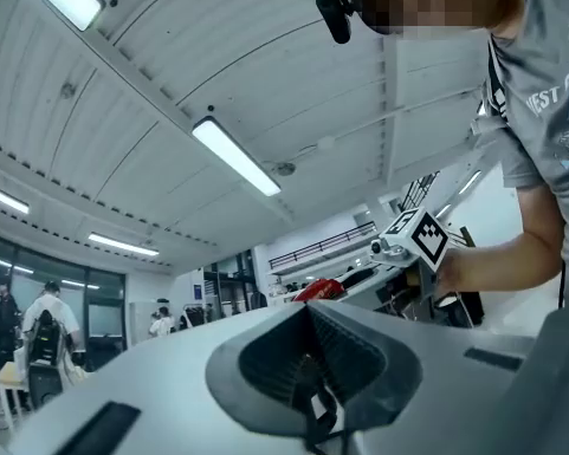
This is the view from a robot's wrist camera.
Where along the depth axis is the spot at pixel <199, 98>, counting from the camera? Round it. 1.29 metres
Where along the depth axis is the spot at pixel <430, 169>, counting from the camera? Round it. 2.68 metres
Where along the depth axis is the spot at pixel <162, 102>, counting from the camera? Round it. 1.09 metres
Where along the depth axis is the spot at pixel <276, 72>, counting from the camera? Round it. 1.22 metres
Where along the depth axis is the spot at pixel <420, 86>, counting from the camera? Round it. 1.37 metres
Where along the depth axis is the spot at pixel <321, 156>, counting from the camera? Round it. 2.29 metres
